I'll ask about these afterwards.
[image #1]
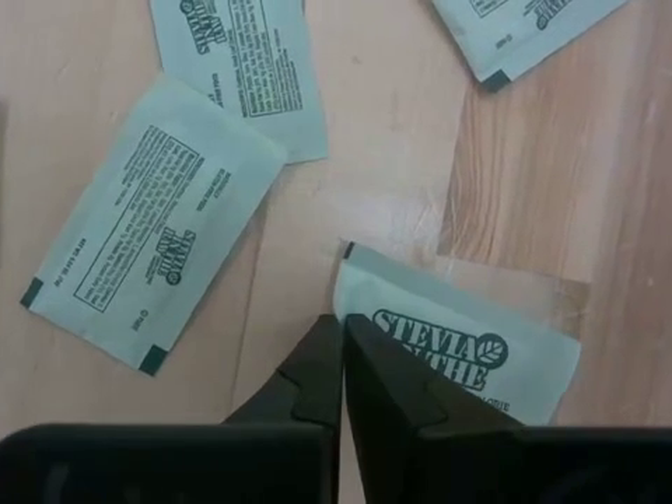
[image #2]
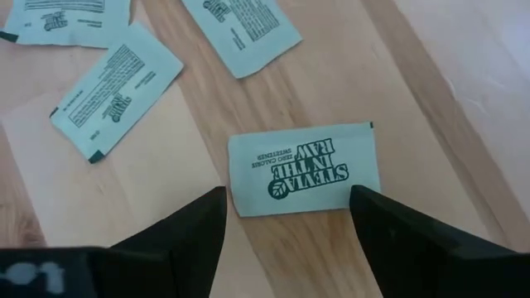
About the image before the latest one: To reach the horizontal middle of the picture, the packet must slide right.
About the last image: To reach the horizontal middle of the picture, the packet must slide right.
